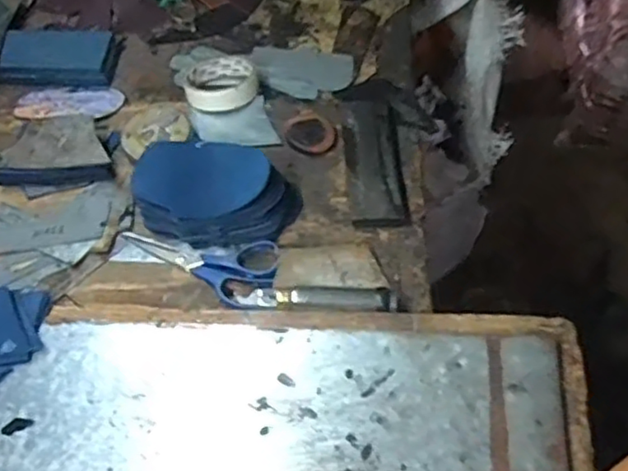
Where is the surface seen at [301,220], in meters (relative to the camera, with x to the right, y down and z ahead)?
(-0.013, -0.015, 0.644)

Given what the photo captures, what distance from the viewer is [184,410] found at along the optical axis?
531 millimetres

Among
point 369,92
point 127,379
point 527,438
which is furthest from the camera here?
point 369,92

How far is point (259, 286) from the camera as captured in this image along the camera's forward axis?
59.7 cm

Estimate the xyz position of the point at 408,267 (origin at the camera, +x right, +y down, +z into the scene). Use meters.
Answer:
(0.090, 0.030, 0.614)

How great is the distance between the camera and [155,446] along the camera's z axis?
51.8 cm

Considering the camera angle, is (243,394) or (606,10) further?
(606,10)

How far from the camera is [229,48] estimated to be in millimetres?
798

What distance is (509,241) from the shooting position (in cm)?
157.5

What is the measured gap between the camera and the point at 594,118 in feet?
5.303

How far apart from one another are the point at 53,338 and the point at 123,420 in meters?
0.106

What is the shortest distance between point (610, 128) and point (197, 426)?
1.428 meters

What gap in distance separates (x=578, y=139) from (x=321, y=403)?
1359 mm

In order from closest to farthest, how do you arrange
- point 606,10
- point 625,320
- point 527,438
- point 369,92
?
point 527,438 → point 369,92 → point 625,320 → point 606,10

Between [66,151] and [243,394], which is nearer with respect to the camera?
[243,394]

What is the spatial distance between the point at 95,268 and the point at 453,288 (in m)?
1.016

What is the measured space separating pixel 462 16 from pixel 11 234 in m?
0.794

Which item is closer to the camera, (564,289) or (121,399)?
(121,399)

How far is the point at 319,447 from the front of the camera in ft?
1.660

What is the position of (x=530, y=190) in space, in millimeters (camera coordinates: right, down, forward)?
(538, -112, 1628)

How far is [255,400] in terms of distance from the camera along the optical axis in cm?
52.7

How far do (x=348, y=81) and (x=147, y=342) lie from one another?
1.266 feet

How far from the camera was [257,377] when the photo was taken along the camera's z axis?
0.536 meters
